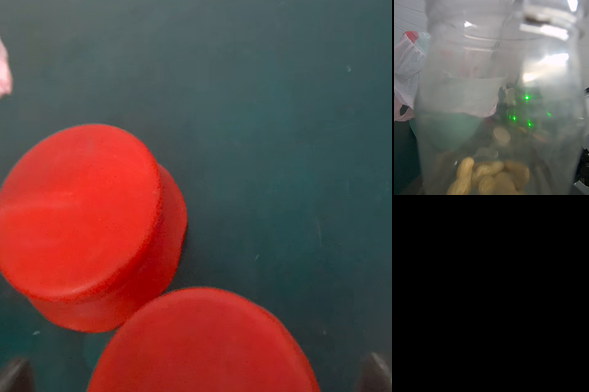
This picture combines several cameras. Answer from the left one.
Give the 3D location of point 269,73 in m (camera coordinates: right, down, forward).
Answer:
(0.037, -0.057, 0.201)

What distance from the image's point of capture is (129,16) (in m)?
0.233

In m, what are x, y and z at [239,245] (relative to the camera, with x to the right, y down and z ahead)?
(0.018, 0.017, 0.168)

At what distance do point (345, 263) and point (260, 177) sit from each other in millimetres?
46

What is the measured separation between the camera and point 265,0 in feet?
0.727

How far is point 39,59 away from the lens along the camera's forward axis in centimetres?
23.0

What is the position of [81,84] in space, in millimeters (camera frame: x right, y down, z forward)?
(-61, -56, 217)

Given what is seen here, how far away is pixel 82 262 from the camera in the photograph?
0.434 ft

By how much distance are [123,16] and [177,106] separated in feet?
0.246

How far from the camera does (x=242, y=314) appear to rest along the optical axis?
10.6 centimetres

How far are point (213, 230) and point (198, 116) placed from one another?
54mm

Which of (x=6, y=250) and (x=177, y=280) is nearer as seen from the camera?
(x=6, y=250)

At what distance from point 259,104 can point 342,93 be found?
38mm

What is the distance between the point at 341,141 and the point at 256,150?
0.036 metres

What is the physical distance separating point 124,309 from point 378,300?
3.51 inches

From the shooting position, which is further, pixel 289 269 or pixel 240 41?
pixel 240 41

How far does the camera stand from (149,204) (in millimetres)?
137

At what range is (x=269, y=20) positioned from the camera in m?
0.215

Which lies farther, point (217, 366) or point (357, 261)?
point (357, 261)

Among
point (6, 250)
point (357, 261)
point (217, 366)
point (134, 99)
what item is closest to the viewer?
point (217, 366)

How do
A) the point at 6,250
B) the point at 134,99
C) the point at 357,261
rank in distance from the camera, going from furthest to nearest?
the point at 134,99 → the point at 357,261 → the point at 6,250

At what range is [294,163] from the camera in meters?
0.179

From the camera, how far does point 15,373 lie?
0.296ft
